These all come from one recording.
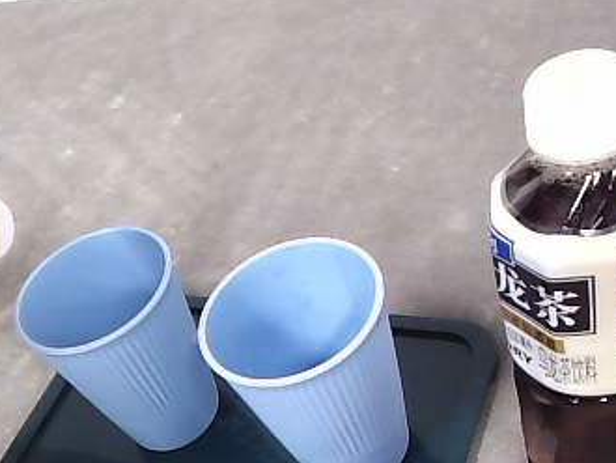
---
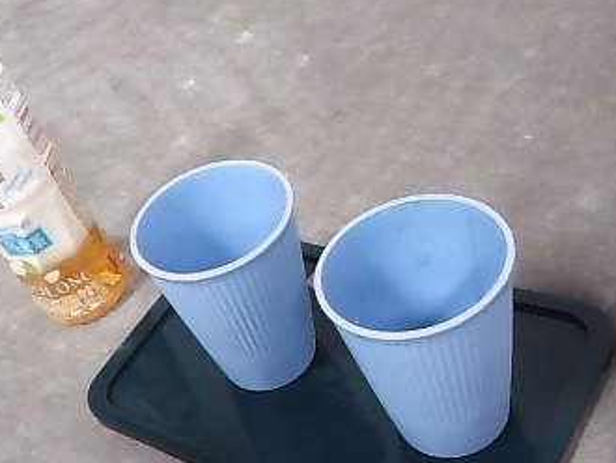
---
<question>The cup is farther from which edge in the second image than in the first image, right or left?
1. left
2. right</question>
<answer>1</answer>
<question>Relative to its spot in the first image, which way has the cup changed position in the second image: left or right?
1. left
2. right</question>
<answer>2</answer>
